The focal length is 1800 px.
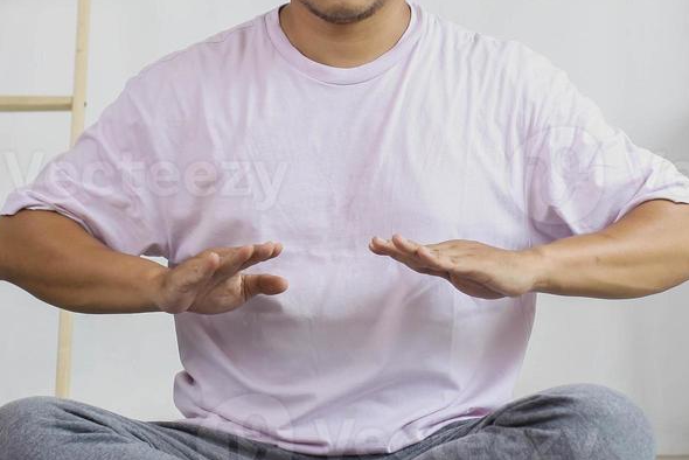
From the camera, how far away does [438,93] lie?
7.30 ft

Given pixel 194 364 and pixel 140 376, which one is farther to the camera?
pixel 140 376

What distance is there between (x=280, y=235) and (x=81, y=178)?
26cm

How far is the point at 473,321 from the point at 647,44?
1.25 m

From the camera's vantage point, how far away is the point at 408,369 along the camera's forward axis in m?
2.16

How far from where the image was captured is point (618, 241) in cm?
207

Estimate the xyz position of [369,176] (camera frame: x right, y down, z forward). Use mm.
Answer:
(30, -64, 2170)

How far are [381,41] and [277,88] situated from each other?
0.14 meters

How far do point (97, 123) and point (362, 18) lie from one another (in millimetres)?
353

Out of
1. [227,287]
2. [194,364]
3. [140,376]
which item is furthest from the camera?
[140,376]

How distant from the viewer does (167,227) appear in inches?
88.7

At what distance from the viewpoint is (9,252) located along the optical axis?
2158mm

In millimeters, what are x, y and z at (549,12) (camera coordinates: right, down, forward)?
(373, -397, 3278)

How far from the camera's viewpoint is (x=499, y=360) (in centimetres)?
221

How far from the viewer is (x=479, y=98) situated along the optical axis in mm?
2225

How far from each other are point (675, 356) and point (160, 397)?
3.13ft

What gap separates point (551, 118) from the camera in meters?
2.21

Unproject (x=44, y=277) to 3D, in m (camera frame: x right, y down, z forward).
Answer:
(-0.36, 0.06, 2.13)

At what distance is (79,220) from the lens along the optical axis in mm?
2196

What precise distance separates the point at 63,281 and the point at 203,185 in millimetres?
211

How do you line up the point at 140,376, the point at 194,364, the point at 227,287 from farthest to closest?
the point at 140,376
the point at 194,364
the point at 227,287

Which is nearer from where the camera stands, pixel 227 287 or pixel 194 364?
pixel 227 287

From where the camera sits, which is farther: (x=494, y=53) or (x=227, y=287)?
(x=494, y=53)
